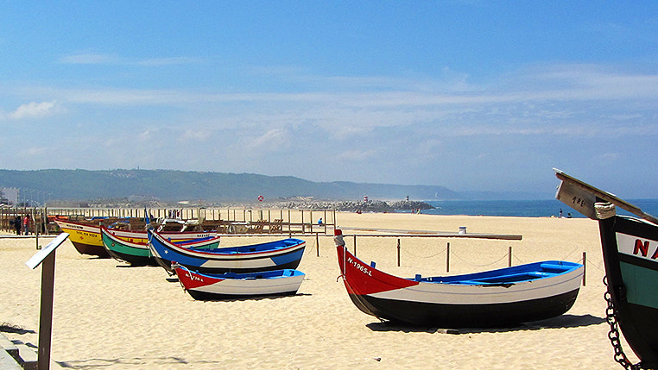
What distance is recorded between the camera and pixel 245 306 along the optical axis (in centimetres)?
1450

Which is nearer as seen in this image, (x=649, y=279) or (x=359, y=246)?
(x=649, y=279)

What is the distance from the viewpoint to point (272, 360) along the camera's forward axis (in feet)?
30.3

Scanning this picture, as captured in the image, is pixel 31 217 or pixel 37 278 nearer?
pixel 37 278

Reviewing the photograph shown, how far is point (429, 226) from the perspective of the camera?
57215mm

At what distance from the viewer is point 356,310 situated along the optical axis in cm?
1404

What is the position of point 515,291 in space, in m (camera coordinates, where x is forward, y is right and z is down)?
(11.78, 3.04, 1.75)

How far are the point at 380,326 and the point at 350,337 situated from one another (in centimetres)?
108

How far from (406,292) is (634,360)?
3.47 meters

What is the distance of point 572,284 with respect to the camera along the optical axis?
12477 millimetres

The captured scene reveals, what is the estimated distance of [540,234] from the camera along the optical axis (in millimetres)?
43286

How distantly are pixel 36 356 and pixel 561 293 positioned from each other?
8.49m

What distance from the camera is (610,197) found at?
270 inches

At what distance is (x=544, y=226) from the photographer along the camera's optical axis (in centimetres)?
5306

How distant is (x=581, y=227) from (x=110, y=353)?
155ft

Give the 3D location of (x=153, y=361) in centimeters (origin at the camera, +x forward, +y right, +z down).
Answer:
(891, -222, 224)

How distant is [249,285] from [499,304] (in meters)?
5.95

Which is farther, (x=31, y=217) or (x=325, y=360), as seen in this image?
(x=31, y=217)

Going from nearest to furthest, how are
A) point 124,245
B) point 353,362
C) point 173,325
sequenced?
point 353,362 < point 173,325 < point 124,245

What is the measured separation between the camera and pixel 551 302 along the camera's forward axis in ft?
40.1

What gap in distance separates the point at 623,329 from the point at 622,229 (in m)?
1.03

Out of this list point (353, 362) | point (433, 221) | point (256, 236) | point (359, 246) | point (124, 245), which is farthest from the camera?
point (433, 221)

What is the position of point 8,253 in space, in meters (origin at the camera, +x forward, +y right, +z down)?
(29.21, -13.27, 2.83)
